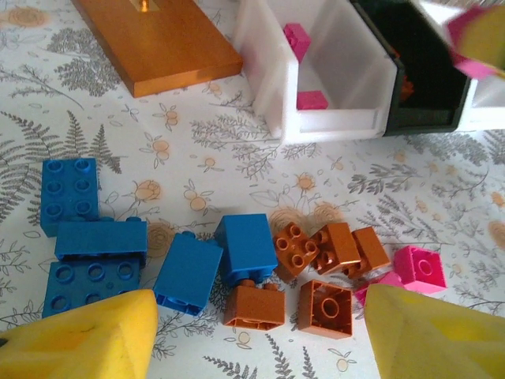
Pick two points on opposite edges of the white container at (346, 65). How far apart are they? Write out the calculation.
True span: about 15.2 cm
Edges: (244, 71), (396, 71)
Span in the image = 396 - 244 = 152 px
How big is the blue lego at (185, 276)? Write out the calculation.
True span: about 4.9 cm
Edges: (175, 310), (198, 240)
Span in the image = sqrt((198 - 175)^2 + (310 - 240)^2) = 74 px
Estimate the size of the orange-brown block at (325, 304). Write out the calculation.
True span: about 3.4 cm
Edges: (324, 335), (326, 282)
Span in the image = sqrt((326 - 324)^2 + (335 - 282)^2) = 53 px
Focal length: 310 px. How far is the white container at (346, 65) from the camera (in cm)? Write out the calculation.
Depth = focal length * true span / span in the image = 310 * 15.2 / 152 = 31.0 cm
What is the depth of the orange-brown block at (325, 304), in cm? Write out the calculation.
Depth = focal length * true span / span in the image = 310 * 3.4 / 53 = 19.9 cm
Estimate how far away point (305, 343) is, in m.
0.213
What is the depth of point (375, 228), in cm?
28.6
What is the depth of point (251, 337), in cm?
20.4
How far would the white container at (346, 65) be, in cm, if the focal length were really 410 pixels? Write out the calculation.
Depth = focal length * true span / span in the image = 410 * 15.2 / 152 = 41.0 cm
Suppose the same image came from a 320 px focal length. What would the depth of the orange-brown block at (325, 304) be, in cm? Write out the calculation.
Depth = focal length * true span / span in the image = 320 * 3.4 / 53 = 20.5 cm
